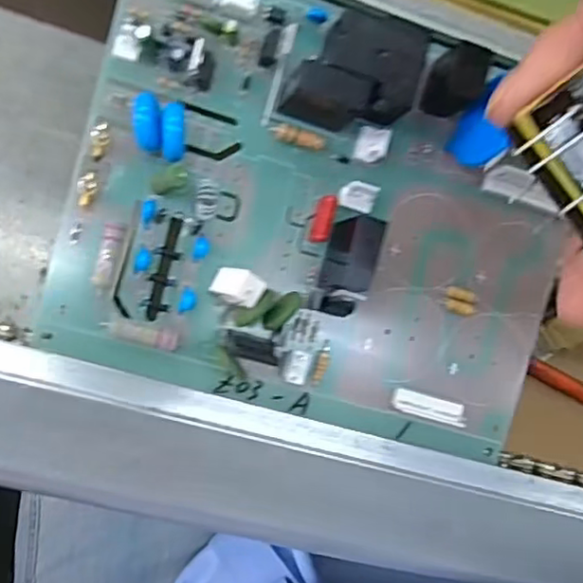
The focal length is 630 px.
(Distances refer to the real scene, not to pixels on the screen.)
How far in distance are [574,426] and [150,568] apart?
287 millimetres

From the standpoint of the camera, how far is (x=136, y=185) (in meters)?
0.218

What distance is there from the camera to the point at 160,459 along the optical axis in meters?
0.208

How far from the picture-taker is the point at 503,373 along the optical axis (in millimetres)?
260

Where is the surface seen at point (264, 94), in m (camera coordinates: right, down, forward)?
(-0.012, -0.068, 0.231)

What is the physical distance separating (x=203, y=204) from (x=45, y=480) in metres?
0.107

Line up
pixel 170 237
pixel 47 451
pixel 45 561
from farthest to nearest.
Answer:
pixel 45 561 → pixel 170 237 → pixel 47 451

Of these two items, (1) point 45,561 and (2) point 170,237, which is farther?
(1) point 45,561

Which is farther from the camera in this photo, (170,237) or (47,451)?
(170,237)

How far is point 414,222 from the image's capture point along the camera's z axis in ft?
0.813

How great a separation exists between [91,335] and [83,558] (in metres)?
0.199

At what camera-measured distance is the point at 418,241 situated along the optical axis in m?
0.249

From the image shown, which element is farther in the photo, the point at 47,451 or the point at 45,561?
the point at 45,561

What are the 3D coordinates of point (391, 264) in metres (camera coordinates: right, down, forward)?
(0.035, -0.008, 0.246)

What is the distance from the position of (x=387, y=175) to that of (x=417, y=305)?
50 millimetres

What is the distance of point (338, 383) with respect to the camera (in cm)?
23.8

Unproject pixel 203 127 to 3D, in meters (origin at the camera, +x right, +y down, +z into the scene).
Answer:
(-0.033, -0.056, 0.226)

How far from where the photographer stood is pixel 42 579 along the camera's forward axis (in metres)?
0.343

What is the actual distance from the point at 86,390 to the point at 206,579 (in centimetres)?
19.3

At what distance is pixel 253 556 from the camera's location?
1.101 ft

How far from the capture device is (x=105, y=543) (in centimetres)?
33.8

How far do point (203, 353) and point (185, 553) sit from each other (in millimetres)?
188

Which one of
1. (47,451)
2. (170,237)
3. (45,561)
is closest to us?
(47,451)
